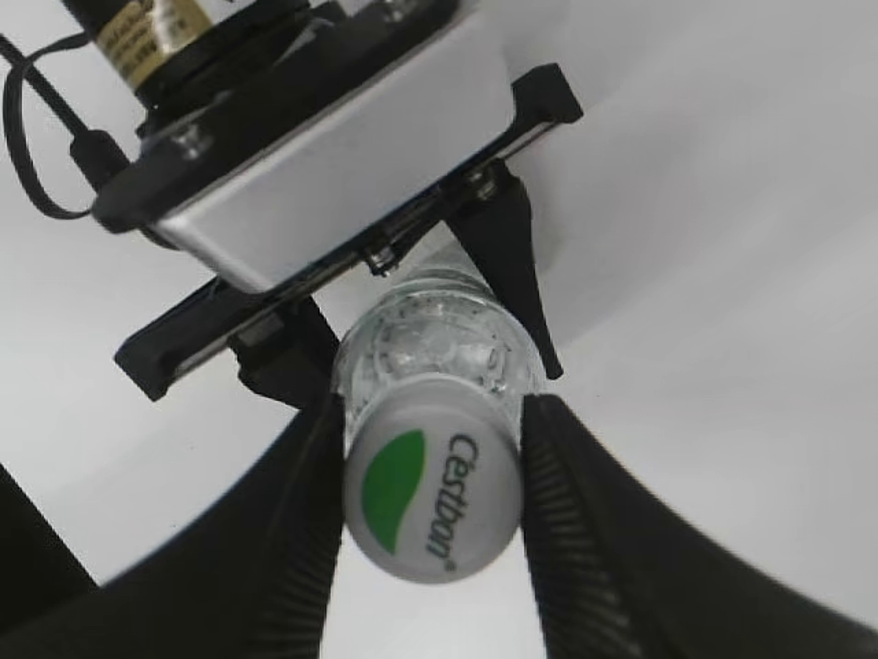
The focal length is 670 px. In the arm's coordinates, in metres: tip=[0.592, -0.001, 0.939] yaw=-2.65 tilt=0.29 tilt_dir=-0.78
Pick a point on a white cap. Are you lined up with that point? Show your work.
White cap: pixel (434, 490)
Going straight down, the gripper lands at: (435, 445)
Gap right in the image: about 0.001 m
Gap up in the image: about -0.002 m
Image right, in the arm's axes = (cos(yaw), sin(yaw)) = (cos(-2.65), sin(-2.65)) = (-0.882, -0.472)
Image up, in the arm's axes = (-sin(yaw), cos(yaw)) = (0.472, -0.882)
Move = gap right * image right + gap up * image up = 0.001 * (-0.882, -0.472) + (-0.002) * (0.472, -0.882) = (-0.002, 0.001) m
Goal = tip + move = (0.592, -0.001) + (-0.002, 0.001) = (0.590, 0.000) m
Length of the move = sqrt((-0.002)^2 + 0.001^2) = 0.002 m
Lined up (within 0.02 m)? 0.002 < 0.02, so yes
